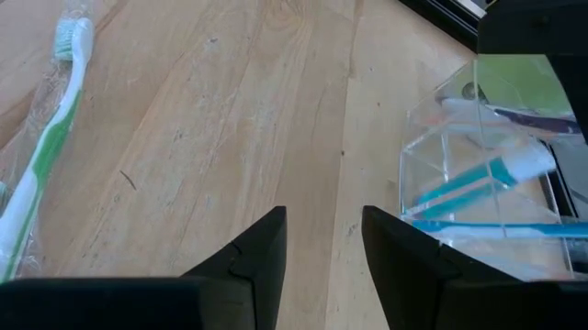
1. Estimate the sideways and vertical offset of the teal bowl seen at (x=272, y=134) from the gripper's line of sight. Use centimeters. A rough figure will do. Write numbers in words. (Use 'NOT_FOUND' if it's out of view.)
NOT_FOUND
